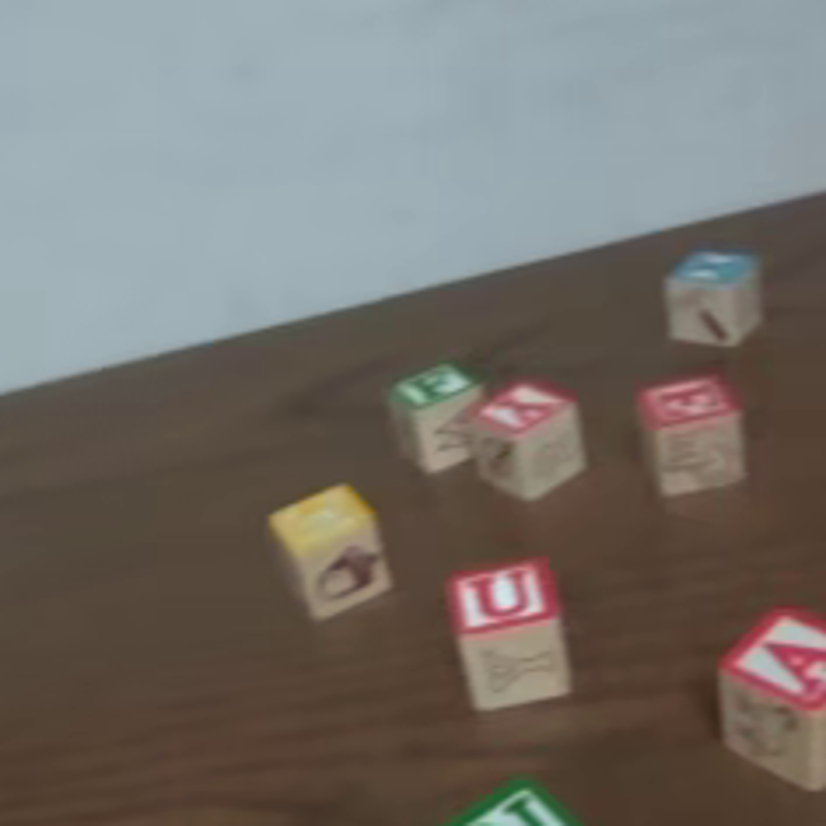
Quick check: width of the yellow-faced cube at (323, 526)?
Answer:
32 millimetres wide.
Tell me the distance from the viewpoint to the yellow-faced cube at (323, 526).
Answer:
393 millimetres from the camera.
